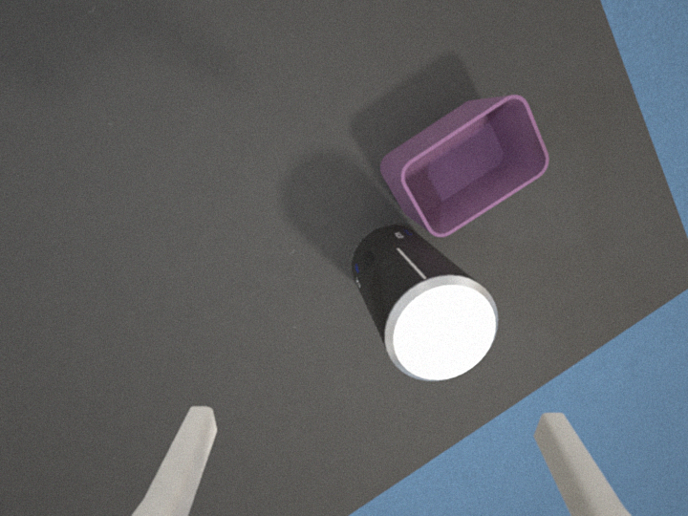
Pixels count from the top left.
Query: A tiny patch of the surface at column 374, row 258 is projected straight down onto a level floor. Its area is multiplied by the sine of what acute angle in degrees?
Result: 0 deg
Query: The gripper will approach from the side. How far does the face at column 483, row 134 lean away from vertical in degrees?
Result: 90 deg
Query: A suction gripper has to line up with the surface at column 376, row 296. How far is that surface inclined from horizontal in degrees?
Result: 90 deg
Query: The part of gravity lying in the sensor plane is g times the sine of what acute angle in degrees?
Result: 20 deg
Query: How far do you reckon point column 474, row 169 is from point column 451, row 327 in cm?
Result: 15 cm
